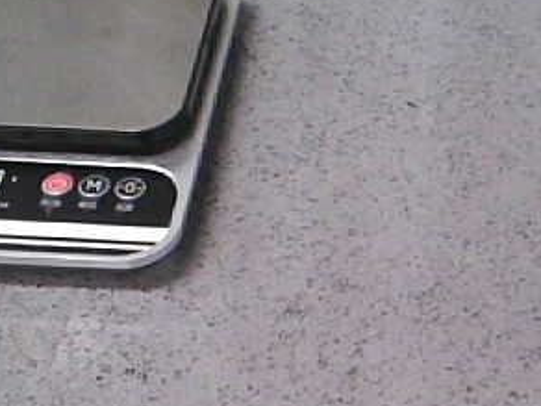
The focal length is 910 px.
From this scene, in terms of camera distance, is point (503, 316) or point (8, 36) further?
point (8, 36)

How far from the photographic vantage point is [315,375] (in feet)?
1.06

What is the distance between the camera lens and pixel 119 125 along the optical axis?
37.4cm

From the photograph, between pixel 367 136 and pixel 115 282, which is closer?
pixel 115 282

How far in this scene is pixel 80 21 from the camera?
42.6 centimetres

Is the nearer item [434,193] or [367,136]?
[434,193]

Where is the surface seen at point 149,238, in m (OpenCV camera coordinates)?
(-0.046, 0.013, 0.348)

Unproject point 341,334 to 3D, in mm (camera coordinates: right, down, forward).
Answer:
(26, 49, 336)

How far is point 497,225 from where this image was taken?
1.219ft

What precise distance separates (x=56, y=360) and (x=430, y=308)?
14.0cm

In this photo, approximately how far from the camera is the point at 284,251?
1.206ft

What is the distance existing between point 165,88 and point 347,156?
84 millimetres

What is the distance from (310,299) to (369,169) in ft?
0.25

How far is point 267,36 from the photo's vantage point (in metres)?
0.47

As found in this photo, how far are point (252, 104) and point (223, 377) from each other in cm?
15.5

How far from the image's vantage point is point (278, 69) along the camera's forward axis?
45.4cm

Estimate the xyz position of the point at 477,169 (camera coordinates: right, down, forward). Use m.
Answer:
(0.090, -0.015, 0.396)

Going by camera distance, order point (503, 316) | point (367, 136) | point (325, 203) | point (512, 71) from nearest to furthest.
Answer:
point (503, 316)
point (325, 203)
point (367, 136)
point (512, 71)

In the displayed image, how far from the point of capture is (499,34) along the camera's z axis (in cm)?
46.7

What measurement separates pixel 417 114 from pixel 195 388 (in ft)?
0.58

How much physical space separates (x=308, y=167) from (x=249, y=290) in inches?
2.88

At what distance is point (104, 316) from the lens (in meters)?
0.35

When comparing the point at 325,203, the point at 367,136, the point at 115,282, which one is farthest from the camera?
the point at 367,136
